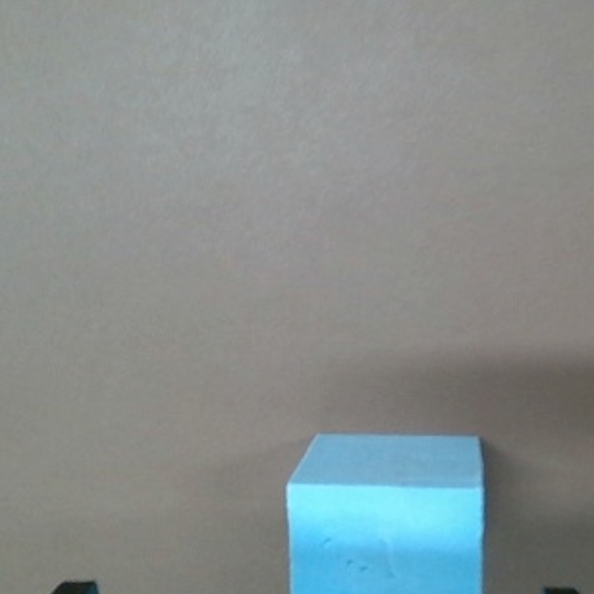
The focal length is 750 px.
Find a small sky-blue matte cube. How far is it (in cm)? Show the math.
Pixel: (388, 548)
Opposite edges: (287, 551), (482, 554)
Apparent size = sqrt((482 - 287)^2 + (554 - 551)^2) = 195 px
Physical size: about 5.6 cm
Depth = focal length * physical size / apparent size = 750 * 5.6 / 195 = 21.5 cm
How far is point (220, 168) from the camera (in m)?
0.27
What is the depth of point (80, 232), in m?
0.28
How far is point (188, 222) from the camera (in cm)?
27.6
